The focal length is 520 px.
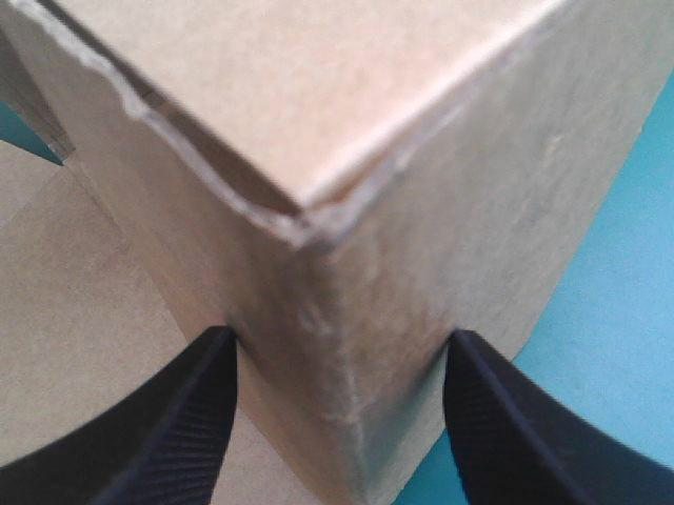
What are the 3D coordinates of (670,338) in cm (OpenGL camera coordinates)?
(13.4, -4.4, -21.1)

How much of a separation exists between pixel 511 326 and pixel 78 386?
0.222 metres

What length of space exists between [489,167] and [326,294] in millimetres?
32

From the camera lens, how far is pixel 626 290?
0.222m

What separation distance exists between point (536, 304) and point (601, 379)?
0.052m

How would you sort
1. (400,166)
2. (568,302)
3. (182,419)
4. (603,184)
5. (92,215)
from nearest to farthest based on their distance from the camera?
(400,166)
(182,419)
(603,184)
(568,302)
(92,215)

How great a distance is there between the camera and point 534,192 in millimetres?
103

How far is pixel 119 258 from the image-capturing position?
0.990ft

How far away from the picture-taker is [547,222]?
0.417ft

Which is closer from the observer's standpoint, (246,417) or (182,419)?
(182,419)

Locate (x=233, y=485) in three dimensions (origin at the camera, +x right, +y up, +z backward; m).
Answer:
(-0.045, -0.114, -0.232)

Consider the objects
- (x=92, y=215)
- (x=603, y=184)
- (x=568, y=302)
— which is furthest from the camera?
(x=92, y=215)

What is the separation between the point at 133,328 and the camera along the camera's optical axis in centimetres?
27.9

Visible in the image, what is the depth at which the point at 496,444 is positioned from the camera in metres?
0.090

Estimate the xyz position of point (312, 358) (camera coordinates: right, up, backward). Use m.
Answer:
(-0.004, -0.020, -0.081)

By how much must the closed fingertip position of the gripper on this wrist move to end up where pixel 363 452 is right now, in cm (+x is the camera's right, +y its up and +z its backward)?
(0.5, -2.1, -0.1)

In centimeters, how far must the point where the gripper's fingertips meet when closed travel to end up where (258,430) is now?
13.6

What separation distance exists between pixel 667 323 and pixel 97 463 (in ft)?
0.723

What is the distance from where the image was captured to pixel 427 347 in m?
0.111

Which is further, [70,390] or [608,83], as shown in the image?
[70,390]

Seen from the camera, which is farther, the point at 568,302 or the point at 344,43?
the point at 568,302

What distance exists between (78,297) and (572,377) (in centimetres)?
25.7

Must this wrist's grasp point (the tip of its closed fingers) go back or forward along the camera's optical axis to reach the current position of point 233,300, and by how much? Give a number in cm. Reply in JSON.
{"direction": "back", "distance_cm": 2.2}

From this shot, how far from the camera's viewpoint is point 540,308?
0.203m

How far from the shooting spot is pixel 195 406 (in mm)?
90

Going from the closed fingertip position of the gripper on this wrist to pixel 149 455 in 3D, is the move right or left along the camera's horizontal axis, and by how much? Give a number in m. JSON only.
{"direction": "left", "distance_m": 0.026}
